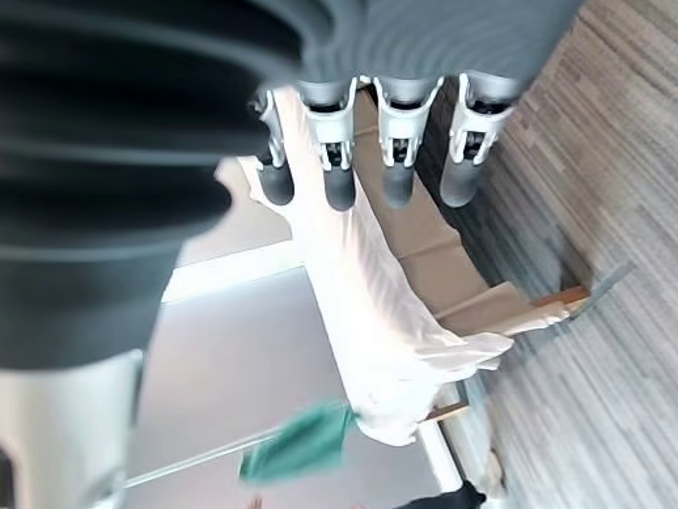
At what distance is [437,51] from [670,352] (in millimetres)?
1010

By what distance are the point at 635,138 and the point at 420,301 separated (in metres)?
0.506

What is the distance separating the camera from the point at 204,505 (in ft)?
6.530

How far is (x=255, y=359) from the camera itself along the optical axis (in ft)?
7.491

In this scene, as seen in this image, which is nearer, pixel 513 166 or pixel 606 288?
pixel 606 288

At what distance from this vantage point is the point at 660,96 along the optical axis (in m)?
0.676

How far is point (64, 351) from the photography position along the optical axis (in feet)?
0.220

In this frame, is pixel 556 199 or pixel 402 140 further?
pixel 556 199

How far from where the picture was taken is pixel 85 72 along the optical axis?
0.171 ft

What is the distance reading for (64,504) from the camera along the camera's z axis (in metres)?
0.090

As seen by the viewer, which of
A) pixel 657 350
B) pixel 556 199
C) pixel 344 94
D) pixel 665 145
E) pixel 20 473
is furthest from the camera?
pixel 556 199

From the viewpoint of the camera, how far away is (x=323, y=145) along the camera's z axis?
0.480ft

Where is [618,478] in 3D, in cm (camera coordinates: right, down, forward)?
(77.2, 61.8, 110.3)

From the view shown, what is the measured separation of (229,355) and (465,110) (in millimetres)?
2367

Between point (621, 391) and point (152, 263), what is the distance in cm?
121.0

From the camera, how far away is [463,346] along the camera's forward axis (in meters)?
0.869

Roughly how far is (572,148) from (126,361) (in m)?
1.015

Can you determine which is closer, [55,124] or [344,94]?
[55,124]

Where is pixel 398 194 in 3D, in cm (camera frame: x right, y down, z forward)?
(2.6, -2.6, 17.7)

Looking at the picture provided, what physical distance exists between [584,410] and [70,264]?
4.574 ft

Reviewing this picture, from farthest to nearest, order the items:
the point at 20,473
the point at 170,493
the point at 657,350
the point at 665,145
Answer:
the point at 170,493 > the point at 657,350 > the point at 665,145 > the point at 20,473

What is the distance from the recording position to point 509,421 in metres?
1.678

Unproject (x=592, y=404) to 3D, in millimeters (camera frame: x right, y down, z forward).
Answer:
(701, 417, 1117)
